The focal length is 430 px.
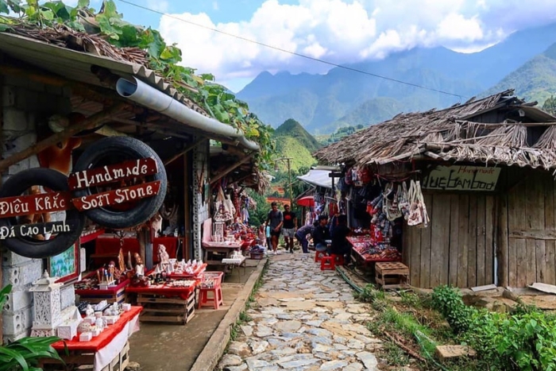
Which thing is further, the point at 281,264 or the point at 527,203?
the point at 281,264

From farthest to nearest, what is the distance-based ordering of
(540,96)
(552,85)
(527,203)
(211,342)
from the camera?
(552,85) > (540,96) > (527,203) > (211,342)

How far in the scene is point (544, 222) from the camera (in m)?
9.42

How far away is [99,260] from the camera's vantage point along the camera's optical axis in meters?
8.05

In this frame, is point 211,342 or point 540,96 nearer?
point 211,342

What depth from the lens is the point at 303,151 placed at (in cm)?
3878

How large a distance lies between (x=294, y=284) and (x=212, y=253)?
2172mm

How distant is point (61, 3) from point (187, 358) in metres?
4.47

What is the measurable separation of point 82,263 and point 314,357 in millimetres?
3345

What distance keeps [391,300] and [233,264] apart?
3.85 meters

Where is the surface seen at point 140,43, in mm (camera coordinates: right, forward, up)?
(-1780, 5496, 1836)

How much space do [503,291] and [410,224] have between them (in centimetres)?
300

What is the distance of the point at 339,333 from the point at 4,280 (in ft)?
16.2

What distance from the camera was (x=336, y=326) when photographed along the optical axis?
732cm

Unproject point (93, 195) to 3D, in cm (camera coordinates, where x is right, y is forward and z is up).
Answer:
(-137, 317, -8)

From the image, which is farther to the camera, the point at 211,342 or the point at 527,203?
the point at 527,203

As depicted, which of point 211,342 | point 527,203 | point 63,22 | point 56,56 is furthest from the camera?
point 527,203

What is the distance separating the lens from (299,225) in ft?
88.3

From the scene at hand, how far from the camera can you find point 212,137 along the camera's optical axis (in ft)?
25.8

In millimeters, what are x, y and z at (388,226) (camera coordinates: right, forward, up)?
(2701, 10375, -1007)

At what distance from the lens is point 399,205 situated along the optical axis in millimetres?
8836

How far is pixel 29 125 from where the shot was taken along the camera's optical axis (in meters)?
4.04

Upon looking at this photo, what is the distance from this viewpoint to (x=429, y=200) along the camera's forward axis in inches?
361
